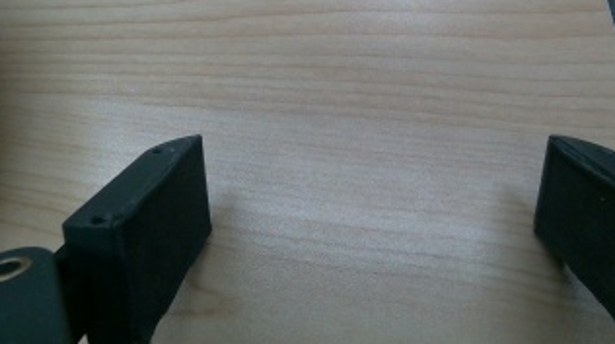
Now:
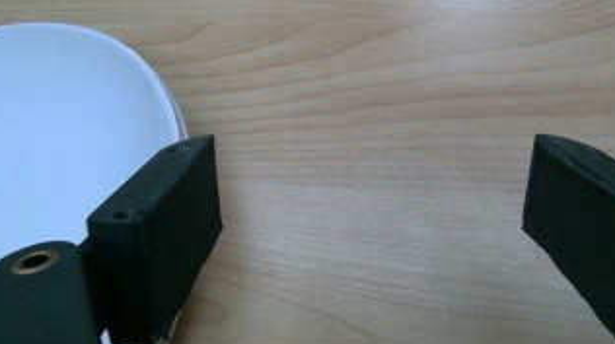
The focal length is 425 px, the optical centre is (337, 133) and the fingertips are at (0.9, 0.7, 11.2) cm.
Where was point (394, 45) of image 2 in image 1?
out of view
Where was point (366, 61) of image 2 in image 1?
out of view
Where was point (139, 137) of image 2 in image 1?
out of view
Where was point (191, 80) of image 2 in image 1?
out of view
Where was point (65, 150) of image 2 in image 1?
out of view
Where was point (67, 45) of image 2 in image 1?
out of view
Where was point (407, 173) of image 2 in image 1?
[296, 96]
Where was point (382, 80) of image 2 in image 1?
out of view
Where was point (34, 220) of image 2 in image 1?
out of view
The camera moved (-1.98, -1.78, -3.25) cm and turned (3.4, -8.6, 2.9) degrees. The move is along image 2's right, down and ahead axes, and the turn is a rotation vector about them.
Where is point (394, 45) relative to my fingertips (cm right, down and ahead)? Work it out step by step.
In image 1: out of view, so can't triangulate
Depth by eye ≈ 18.8 cm
Right of the camera = (x - centre x) · depth / focal length = (394 - 337) · 18.8 / 425 = 2.5 cm
Down from the camera = (y - centre y) · depth / focal length = (45 - 133) · 18.8 / 425 = -3.9 cm
From the fingertips = (right, down, depth) - fingertips = (2.5, -3.9, 18.8) - (0.9, 0.7, 11.2) = (1.6, -4.6, 7.6) cm
Is that point where the fingertips would close? no
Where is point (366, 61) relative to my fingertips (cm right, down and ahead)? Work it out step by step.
In image 1: out of view, so can't triangulate
Depth by eye ≈ 18.5 cm
Right of the camera = (x - centre x) · depth / focal length = (366 - 337) · 18.5 / 425 = 1.3 cm
Down from the camera = (y - centre y) · depth / focal length = (61 - 133) · 18.5 / 425 = -3.1 cm
From the fingertips = (right, down, depth) - fingertips = (1.3, -3.1, 18.5) - (0.9, 0.7, 11.2) = (0.4, -3.8, 7.3) cm
Is that point where the fingertips would close? no
